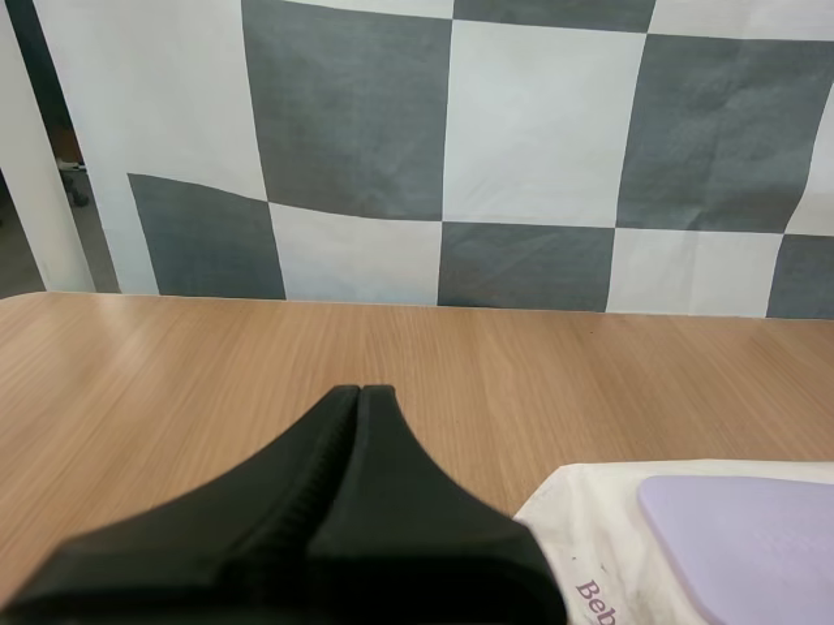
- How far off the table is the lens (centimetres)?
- 23.3 cm
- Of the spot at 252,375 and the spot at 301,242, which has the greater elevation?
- The spot at 301,242
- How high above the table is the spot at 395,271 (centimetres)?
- 2.7 cm
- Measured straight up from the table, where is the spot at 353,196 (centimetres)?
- 9.1 cm
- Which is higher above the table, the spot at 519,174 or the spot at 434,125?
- The spot at 434,125
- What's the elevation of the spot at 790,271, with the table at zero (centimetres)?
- 4.2 cm
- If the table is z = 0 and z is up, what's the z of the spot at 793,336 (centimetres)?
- 0.0 cm
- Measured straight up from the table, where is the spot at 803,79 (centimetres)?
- 19.9 cm
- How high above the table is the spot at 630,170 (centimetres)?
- 12.1 cm
